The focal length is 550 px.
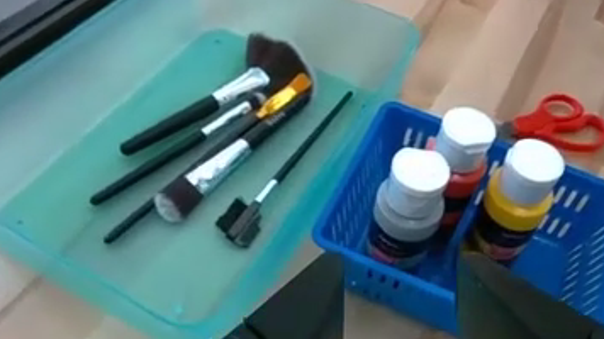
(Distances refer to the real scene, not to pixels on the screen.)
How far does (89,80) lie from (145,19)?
60 millimetres

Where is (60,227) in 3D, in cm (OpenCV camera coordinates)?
(-14.2, 3.5, 33.8)

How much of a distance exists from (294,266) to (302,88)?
0.14 meters

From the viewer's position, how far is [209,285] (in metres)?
0.32

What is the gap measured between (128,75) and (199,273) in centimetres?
16.7

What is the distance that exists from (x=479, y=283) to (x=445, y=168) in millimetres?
165

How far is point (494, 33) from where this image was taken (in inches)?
18.97

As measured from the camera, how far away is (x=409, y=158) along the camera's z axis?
249 millimetres

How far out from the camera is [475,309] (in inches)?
3.53

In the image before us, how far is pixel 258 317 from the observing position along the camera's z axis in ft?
0.25

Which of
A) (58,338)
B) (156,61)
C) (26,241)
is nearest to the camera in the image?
(26,241)

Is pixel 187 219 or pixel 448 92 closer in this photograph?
pixel 187 219

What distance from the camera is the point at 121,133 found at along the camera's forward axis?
388mm

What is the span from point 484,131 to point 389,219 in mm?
64

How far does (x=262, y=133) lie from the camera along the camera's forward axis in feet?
1.25

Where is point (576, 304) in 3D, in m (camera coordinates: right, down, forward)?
(0.152, 0.075, 0.290)

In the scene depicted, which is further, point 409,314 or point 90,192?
point 90,192

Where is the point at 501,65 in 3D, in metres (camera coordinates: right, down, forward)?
(0.169, -0.088, 0.453)

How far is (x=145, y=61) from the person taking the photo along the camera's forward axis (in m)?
0.42

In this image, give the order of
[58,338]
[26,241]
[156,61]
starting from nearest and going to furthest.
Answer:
[26,241], [58,338], [156,61]

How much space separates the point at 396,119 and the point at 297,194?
0.262 feet

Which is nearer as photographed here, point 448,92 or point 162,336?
point 162,336

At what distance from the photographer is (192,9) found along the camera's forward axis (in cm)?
44.2
